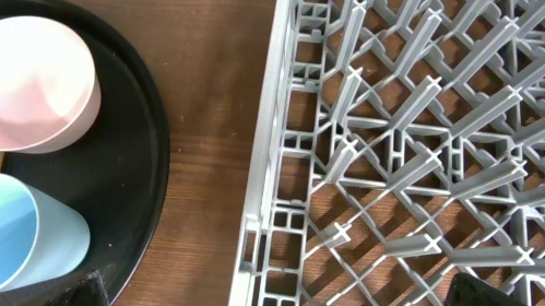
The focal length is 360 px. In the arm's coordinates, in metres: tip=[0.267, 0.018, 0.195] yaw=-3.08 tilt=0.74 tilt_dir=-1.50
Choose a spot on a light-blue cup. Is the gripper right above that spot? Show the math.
Light-blue cup: at (6, 236)
Spot straight below the gripper: (274, 278)
Gap right in the image ~ -0.207 m
Gap up in the image ~ 0.030 m
Image right, in the arm's axes = (cos(yaw), sin(yaw)) = (cos(-3.08), sin(-3.08)) = (-0.998, -0.062)
Image up, in the arm's axes = (-sin(yaw), cos(yaw)) = (0.062, -0.998)
Move = gap right * image right + gap up * image up = -0.207 * (-0.998, -0.062) + 0.030 * (0.062, -0.998) = (0.208, -0.017) m
Target = tip + move = (0.267, 0.018) + (0.208, -0.017) = (0.475, 0.001) m
Length of the move = sqrt(0.208**2 + (-0.017)**2) = 0.209 m
Lined up (within 0.02 m)? 0.209 >= 0.02, so no
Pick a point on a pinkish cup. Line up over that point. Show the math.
Pinkish cup: at (18, 85)
Spot straight below the gripper: (274, 278)
Gap right in the image ~ -0.242 m
Gap up in the image ~ 0.170 m
Image right, in the arm's axes = (cos(yaw), sin(yaw)) = (cos(-3.08), sin(-3.08)) = (-0.998, -0.062)
Image up, in the arm's axes = (-sin(yaw), cos(yaw)) = (0.062, -0.998)
Move = gap right * image right + gap up * image up = -0.242 * (-0.998, -0.062) + 0.170 * (0.062, -0.998) = (0.252, -0.155) m
Target = tip + move = (0.267, 0.018) + (0.252, -0.155) = (0.519, -0.137) m
Length of the move = sqrt(0.252**2 + (-0.155)**2) = 0.296 m
Already lined up (within 0.02 m)? 0.296 >= 0.02, so no
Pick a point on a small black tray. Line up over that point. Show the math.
Small black tray: at (105, 175)
Spot straight below the gripper: (274, 278)
Gap right in the image ~ -0.152 m
Gap up in the image ~ 0.087 m
Image right, in the arm's axes = (cos(yaw), sin(yaw)) = (cos(-3.08), sin(-3.08)) = (-0.998, -0.062)
Image up, in the arm's axes = (-sin(yaw), cos(yaw)) = (0.062, -0.998)
Move = gap right * image right + gap up * image up = -0.152 * (-0.998, -0.062) + 0.087 * (0.062, -0.998) = (0.157, -0.077) m
Target = tip + move = (0.267, 0.018) + (0.157, -0.077) = (0.424, -0.059) m
Length of the move = sqrt(0.157**2 + (-0.077)**2) = 0.175 m
Already lined up (within 0.02 m)? 0.175 >= 0.02, so no
